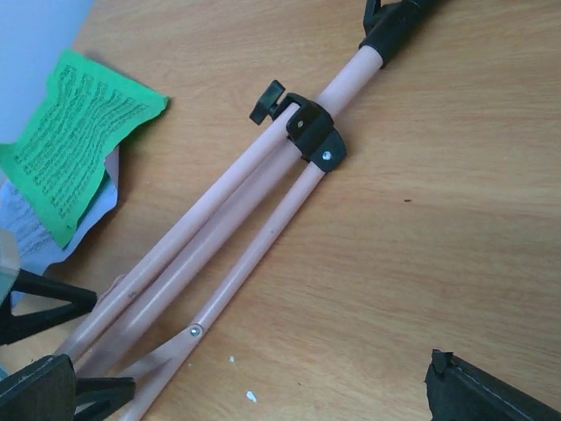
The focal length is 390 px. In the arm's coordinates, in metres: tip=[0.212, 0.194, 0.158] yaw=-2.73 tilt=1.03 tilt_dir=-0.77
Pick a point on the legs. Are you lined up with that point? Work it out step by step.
Legs: pixel (242, 268)
Spot straight below the gripper: (399, 407)
Offset right in the image ≈ -0.090 m
Offset up in the image ≈ 0.094 m
Image right, in the arm's axes = (cos(yaw), sin(yaw)) = (cos(-2.73), sin(-2.73)) = (-0.916, -0.400)
Image up, in the arm's axes = (-sin(yaw), cos(yaw)) = (0.400, -0.916)
Move = offset right × image right + offset up × image up = -0.090 × (-0.916, -0.400) + 0.094 × (0.400, -0.916) = (0.120, -0.050) m
Goal = tip + move = (0.212, 0.194) + (0.120, -0.050) = (0.332, 0.144) m
Distance to move = √(0.120² + (-0.050)²) = 0.130 m
Lined up (within 0.02 m)? 0.130 ≥ 0.02, so no
